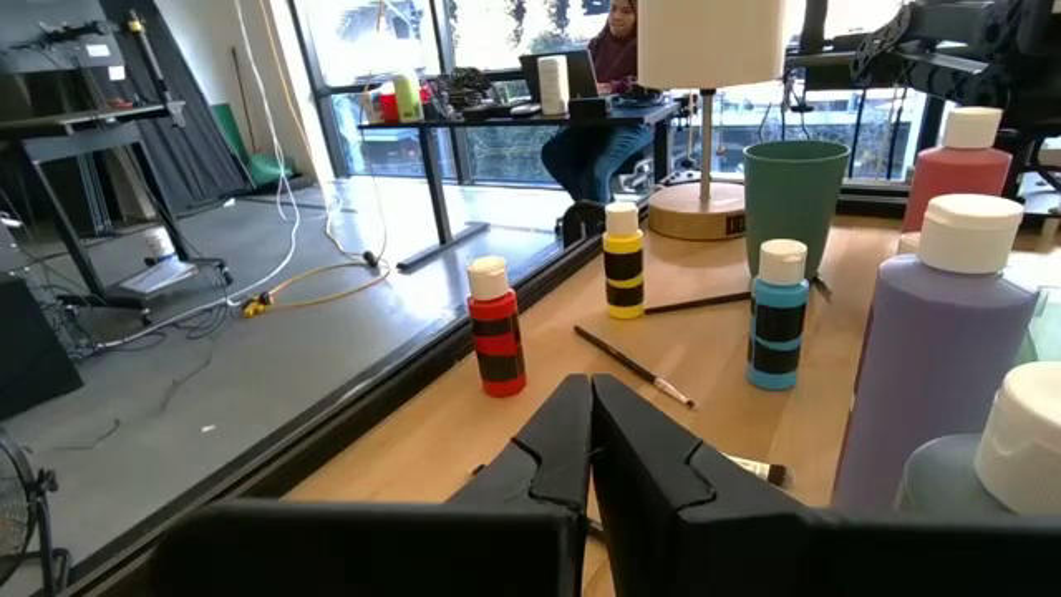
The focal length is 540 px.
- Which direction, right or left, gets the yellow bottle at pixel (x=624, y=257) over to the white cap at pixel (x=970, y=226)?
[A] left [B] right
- B
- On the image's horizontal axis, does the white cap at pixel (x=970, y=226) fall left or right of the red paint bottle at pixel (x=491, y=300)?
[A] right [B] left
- A
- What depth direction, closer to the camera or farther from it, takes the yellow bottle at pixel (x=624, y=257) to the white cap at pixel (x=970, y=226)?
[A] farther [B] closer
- B
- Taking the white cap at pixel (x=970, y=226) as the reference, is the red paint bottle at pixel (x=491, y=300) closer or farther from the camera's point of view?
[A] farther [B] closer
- A
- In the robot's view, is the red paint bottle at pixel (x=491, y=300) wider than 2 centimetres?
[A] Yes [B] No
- A
